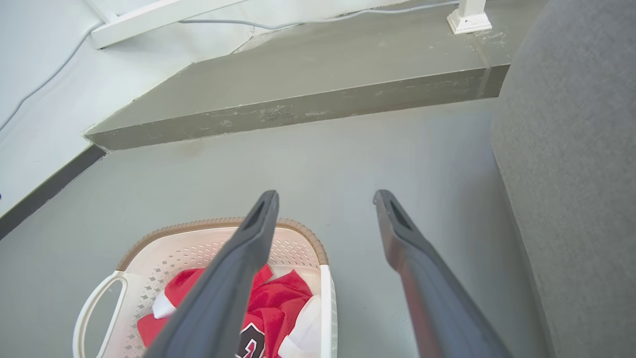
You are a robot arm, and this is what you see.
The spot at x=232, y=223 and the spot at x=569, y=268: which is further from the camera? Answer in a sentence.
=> Of the spot at x=232, y=223 and the spot at x=569, y=268, the more remote from the camera is the spot at x=232, y=223.
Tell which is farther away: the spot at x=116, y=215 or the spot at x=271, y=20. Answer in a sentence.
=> Comparing the spot at x=271, y=20 and the spot at x=116, y=215, the more distant object is the spot at x=271, y=20.
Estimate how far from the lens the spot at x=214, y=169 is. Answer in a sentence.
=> The z-distance from the camera to the spot at x=214, y=169 is 57.2 cm.
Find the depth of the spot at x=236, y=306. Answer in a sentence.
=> The spot at x=236, y=306 has a depth from the camera of 6.6 cm.
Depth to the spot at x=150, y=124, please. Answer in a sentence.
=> The picture puts the spot at x=150, y=124 at a depth of 63.3 cm.
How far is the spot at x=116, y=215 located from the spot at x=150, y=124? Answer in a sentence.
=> The distance from the spot at x=116, y=215 to the spot at x=150, y=124 is 24.3 cm.
